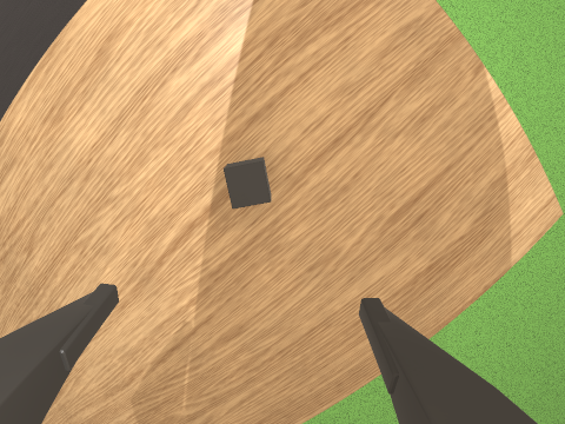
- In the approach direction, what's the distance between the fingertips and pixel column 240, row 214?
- The approach depth from the fingertips to pixel column 240, row 214 is about 24.0 cm.
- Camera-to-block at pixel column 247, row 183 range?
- The distance between the lens and the block at pixel column 247, row 183 is 31.7 cm.
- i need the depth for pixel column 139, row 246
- The camera sees pixel column 139, row 246 at a depth of 36.5 cm.
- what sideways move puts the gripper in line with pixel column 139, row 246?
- I need to move sideways to line up with pixel column 139, row 246, and the move is 13.4 cm to the left.
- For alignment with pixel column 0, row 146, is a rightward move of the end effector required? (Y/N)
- N
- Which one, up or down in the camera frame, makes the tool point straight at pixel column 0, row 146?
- Pointing the TCP at pixel column 0, row 146 means moving it in the image up.
